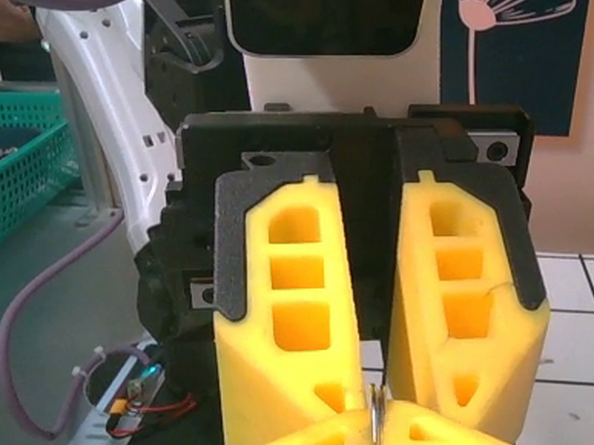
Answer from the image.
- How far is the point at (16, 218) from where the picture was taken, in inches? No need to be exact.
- Estimated at 30 inches.
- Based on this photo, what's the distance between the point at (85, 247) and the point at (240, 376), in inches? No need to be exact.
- Straight line: 15 inches.
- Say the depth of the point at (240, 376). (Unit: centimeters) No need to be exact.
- About 11 centimeters.
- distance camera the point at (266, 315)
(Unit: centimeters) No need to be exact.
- Estimated at 11 centimeters.
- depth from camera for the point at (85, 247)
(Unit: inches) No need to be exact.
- About 18 inches.
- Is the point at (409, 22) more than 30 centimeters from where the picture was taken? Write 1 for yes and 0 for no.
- 0
